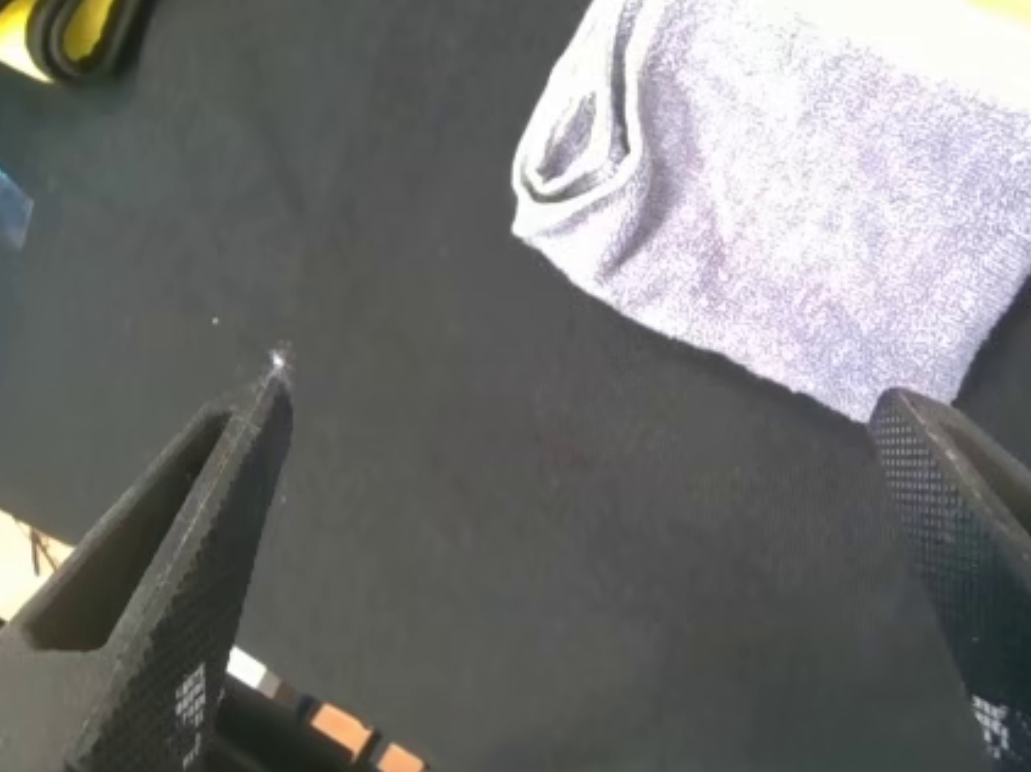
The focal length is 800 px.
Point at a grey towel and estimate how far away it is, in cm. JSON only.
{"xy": [800, 182], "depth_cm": 24.8}
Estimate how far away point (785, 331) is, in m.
0.252
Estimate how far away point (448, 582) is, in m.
0.352
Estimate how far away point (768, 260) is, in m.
0.252
